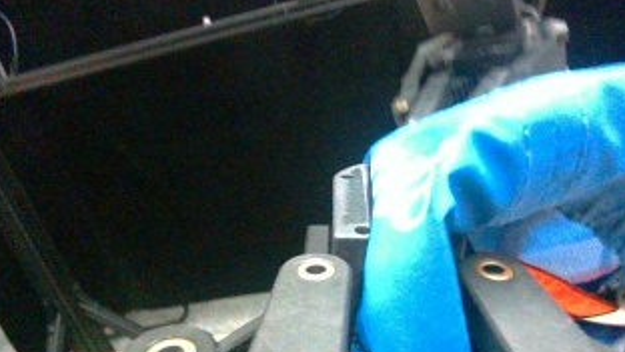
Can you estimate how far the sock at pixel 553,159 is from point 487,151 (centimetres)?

Estimated: 1.3 cm.

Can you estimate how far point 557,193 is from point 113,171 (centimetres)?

Estimated: 141.7 cm.

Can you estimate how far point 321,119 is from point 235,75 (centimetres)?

Estimated: 25.8 cm.

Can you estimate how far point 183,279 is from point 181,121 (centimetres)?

Estimated: 54.8 cm.

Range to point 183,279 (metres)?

1.471 m from the camera.

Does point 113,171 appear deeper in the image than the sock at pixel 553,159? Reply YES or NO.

YES

